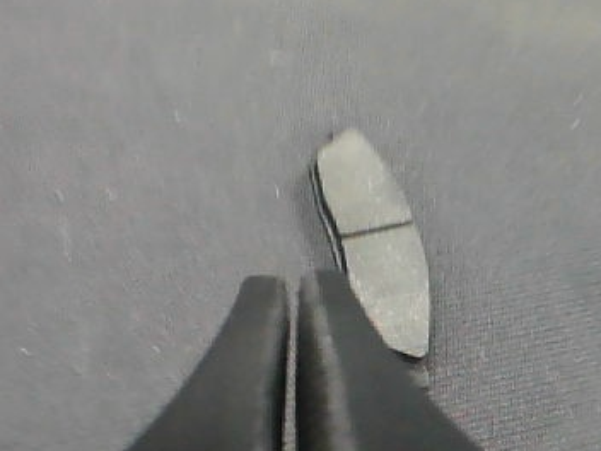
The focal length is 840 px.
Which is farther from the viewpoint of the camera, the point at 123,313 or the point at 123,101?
the point at 123,101

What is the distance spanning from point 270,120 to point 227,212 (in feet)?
0.167

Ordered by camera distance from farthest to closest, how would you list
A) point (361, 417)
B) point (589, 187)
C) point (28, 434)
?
point (589, 187) → point (28, 434) → point (361, 417)

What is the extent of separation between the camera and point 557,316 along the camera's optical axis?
1.147 feet

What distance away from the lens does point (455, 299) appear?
0.350 metres

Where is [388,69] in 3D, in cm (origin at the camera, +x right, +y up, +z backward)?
(4.3, 7.5, -40.1)

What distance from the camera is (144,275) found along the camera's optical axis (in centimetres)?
34.2

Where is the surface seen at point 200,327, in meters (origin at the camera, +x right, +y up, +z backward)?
(-0.039, -0.039, -0.335)

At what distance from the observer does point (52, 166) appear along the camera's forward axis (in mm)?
361

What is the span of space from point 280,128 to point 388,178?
5.4cm

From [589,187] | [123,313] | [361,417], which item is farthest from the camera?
[589,187]

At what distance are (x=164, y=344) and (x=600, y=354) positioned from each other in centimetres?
17.0

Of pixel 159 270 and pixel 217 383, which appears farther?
pixel 159 270

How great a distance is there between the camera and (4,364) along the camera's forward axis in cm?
32.2

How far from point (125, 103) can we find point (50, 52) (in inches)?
1.83

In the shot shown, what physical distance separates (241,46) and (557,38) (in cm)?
15.9

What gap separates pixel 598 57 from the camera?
413mm

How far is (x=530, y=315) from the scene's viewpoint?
0.349 meters

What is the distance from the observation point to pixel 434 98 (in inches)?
15.53

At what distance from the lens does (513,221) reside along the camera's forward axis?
0.368 metres

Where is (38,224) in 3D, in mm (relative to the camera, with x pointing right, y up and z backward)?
(-107, 1, -348)

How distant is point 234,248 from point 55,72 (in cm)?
12.1

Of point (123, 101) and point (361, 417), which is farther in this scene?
point (123, 101)
